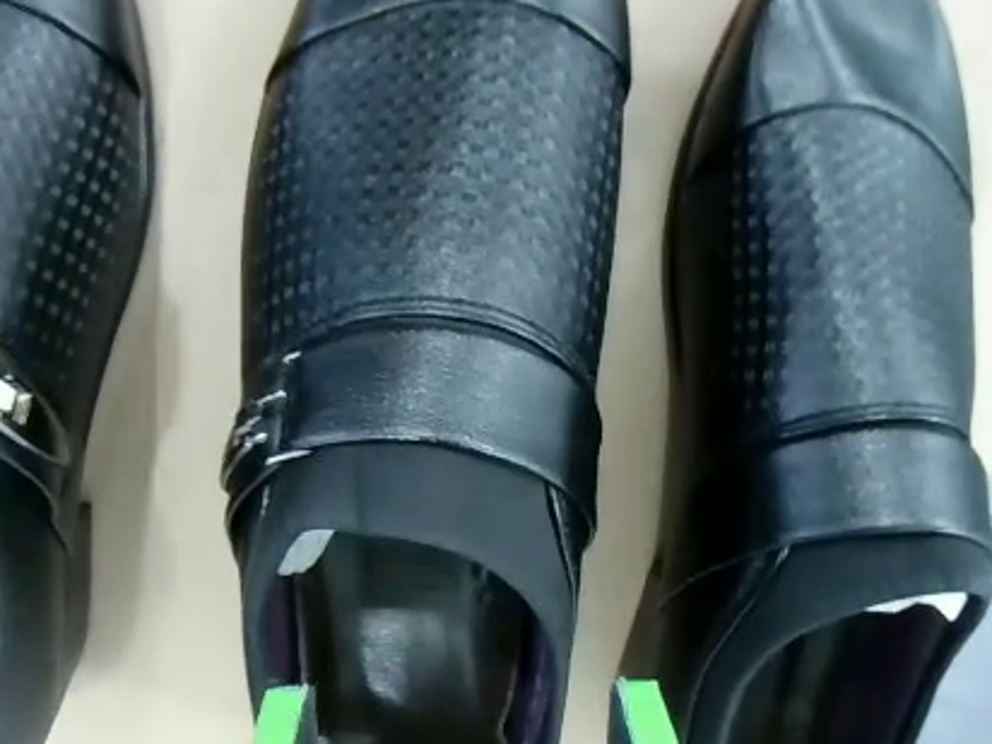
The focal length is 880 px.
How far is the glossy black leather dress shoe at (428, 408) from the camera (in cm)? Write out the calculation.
True size ≈ 7.1 cm
Opposite edges: (244, 394), (597, 421)
Apparent size = √((597 − 244)² + (421 − 394)²) = 354 px
Depth = focal length × true size / apparent size = 880 × 7.1 / 354 = 17.6 cm
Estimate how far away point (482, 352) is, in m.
0.156
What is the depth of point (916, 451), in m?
0.165
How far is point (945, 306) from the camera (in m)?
0.182
